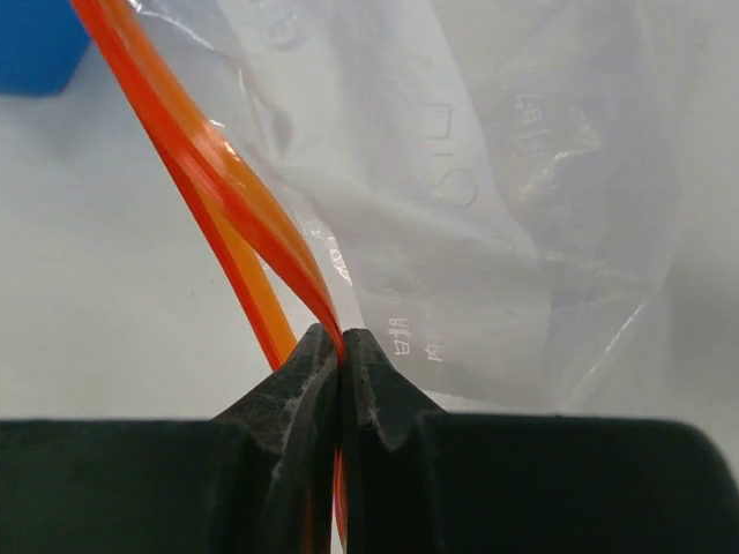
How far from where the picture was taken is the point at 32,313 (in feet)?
1.195

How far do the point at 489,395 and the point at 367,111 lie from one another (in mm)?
168

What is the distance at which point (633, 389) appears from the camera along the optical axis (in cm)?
25.9

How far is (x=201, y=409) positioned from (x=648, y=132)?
1.011ft

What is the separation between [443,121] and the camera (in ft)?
0.876

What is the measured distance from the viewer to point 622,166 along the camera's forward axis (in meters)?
0.250

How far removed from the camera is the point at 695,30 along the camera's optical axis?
0.774ft

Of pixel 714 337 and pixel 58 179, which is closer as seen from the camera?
pixel 714 337

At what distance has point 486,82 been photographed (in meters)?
0.263

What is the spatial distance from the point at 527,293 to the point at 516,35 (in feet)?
0.438

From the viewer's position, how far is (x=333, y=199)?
10.53 inches

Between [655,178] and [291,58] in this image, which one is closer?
[655,178]

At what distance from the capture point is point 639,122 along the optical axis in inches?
9.68

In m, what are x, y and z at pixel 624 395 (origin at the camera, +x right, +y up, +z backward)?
(0.131, -0.061, -0.260)

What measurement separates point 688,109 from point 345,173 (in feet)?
0.552

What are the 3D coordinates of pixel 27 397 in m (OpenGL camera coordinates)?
(-0.267, -0.094, -0.374)

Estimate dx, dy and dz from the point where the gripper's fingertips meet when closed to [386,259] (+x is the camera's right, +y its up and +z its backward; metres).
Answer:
(0.018, 0.027, -0.119)

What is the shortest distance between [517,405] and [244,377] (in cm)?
16.8

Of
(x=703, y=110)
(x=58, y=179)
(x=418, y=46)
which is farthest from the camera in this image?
(x=58, y=179)

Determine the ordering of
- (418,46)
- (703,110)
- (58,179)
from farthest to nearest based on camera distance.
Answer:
(58,179)
(418,46)
(703,110)

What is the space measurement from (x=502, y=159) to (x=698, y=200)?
9.3 centimetres

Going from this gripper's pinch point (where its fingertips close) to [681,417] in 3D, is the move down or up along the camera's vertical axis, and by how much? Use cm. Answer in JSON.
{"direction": "down", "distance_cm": 5.3}

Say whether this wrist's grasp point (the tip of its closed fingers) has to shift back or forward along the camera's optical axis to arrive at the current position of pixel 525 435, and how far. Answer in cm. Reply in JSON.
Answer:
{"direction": "back", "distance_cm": 11.4}

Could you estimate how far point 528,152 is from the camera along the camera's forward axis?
0.261 m

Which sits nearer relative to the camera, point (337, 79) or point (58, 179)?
point (337, 79)

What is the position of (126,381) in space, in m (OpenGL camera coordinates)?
(-0.173, -0.075, -0.347)

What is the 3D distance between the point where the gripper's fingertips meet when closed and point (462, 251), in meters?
0.135
